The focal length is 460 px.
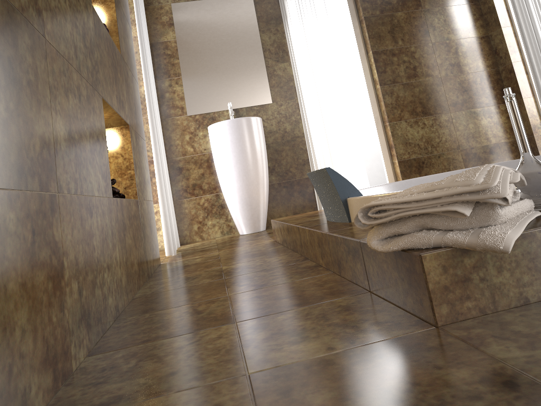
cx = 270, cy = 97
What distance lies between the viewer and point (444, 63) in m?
4.48

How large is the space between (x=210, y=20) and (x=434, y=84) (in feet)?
7.31

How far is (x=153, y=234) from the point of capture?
2478mm

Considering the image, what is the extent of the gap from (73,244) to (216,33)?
333 cm

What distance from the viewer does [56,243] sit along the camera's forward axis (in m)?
0.93

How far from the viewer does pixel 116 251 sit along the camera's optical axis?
1.48m

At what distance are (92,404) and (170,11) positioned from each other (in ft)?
12.4

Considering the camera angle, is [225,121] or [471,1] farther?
[471,1]

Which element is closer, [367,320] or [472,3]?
[367,320]

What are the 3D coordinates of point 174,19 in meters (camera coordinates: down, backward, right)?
(-0.72, -4.21, -0.89)

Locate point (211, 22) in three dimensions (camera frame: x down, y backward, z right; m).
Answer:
(-0.70, -4.25, -0.55)

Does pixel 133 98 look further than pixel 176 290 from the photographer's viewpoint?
Yes

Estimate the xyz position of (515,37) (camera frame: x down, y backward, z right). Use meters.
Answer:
(-0.59, -4.43, 2.38)

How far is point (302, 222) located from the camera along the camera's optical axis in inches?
81.7

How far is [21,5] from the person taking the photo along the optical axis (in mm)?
929

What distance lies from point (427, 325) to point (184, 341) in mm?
512

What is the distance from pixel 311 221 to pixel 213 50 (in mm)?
2489

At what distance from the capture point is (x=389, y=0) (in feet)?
15.0

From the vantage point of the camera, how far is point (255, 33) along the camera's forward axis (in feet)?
14.1

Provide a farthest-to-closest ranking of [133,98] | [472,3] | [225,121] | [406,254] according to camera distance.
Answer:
[472,3], [225,121], [133,98], [406,254]

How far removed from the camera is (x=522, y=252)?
2.77 feet

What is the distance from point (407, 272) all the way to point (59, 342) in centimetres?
68

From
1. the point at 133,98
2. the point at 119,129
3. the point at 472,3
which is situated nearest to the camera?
the point at 119,129
